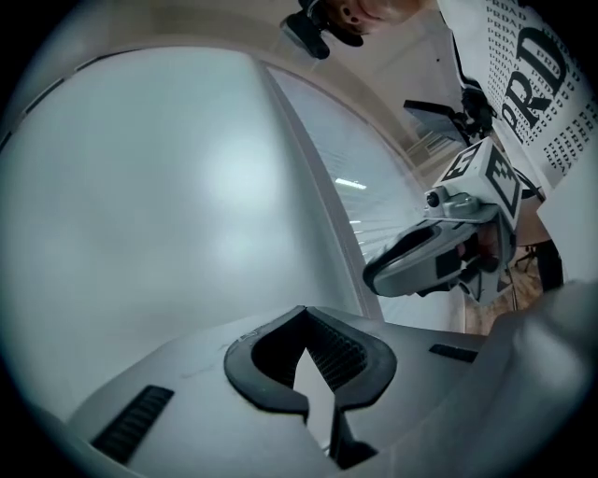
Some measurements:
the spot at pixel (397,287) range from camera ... 9 cm
